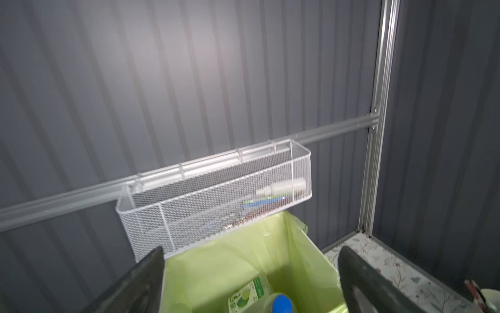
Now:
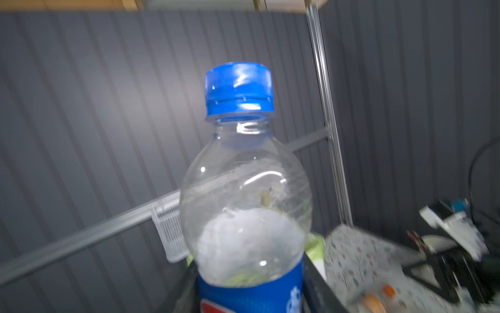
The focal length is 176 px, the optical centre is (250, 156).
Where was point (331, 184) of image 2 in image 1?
[359, 184]
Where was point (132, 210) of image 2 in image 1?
[99, 183]
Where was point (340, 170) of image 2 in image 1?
[374, 169]
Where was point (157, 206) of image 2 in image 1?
[131, 184]
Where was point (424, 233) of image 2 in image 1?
[475, 274]
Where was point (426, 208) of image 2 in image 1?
out of view
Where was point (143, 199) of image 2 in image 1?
[115, 171]
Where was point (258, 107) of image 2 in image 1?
moved
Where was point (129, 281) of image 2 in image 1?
[95, 266]
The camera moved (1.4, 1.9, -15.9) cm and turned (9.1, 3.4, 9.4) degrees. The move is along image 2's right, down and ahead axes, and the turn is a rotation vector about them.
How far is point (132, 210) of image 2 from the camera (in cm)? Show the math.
Same point in image 1: (99, 183)
Lens distortion: small
Without the rotation = (99, 183) rotated by (-9.1, -3.4, -9.4) degrees = (81, 243)
Shift in x = 81 - 132 = -51 px
Pixels from centre = 81 - 250 = -169 px
Depth = (focal length · move right - pixels from centre · move ahead) / shift = (176 · 1.4 - (-169) · (-15.9)) / (-51) = (246.4 - 2687.1) / (-51) = -2440.7 / (-51) = 47.9 cm
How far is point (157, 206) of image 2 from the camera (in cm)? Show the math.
Same point in image 1: (131, 184)
Lens distortion: small
Without the rotation = (131, 184) rotated by (-9.1, -3.4, -9.4) degrees = (118, 238)
Shift in x = 118 - 157 = -39 px
Pixels from centre = 118 - 250 = -132 px
Depth = (focal length · move right - pixels from centre · move ahead) / shift = (176 · 1.4 - (-132) · (-15.9)) / (-39) = (246.4 - 2098.8) / (-39) = -1852.4 / (-39) = 47.5 cm
